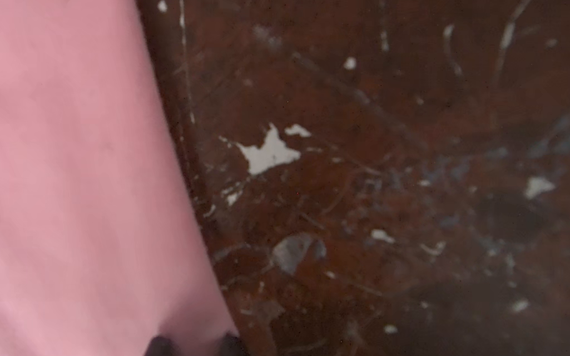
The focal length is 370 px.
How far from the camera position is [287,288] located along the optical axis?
3.73 inches

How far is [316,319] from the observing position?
0.097 m

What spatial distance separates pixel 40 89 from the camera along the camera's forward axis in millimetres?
74

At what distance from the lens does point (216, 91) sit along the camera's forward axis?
8.0cm

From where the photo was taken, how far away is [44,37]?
0.230ft

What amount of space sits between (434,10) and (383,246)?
1.82 inches

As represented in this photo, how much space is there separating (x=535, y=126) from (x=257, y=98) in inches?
2.06

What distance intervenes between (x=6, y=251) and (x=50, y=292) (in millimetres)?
15

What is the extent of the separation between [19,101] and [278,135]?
6.0 centimetres

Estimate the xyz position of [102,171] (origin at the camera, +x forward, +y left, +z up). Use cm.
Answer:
(8.1, 4.3, 0.1)

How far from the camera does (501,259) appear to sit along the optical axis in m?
0.093

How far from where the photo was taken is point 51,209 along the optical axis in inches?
3.25

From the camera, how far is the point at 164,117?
0.265ft

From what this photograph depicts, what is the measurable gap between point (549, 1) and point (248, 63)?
53 mm

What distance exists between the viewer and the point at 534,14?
78 mm

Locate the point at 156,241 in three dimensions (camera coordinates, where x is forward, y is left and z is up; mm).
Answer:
(88, 31, -14)

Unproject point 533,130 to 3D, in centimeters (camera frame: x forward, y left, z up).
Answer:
(8.5, -4.5, 0.9)
